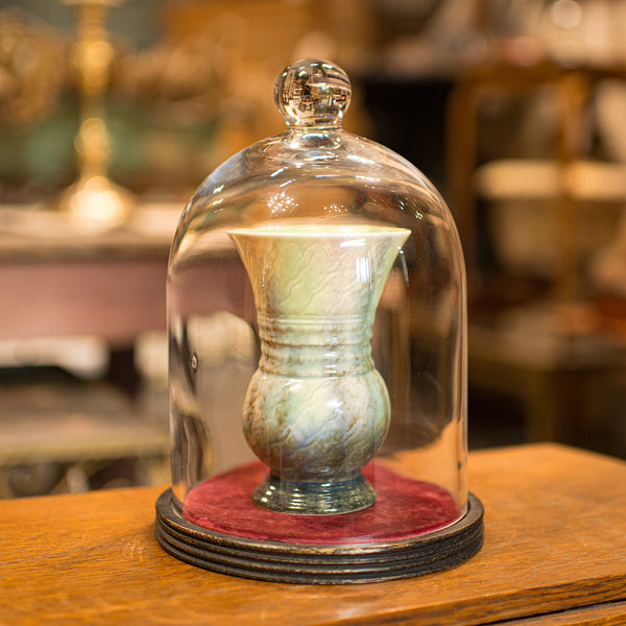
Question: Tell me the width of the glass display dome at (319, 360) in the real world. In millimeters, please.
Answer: That'd be about 201mm.

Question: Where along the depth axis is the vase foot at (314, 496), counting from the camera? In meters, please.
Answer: It's 1.00m away.

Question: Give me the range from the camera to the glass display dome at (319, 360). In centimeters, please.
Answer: 100cm from the camera.

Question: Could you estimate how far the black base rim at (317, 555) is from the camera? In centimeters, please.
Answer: About 92cm.

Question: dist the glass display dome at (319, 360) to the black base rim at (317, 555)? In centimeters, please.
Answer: It comes to 14cm.

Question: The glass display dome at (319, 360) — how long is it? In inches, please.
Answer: Roughly 14in at its longest.

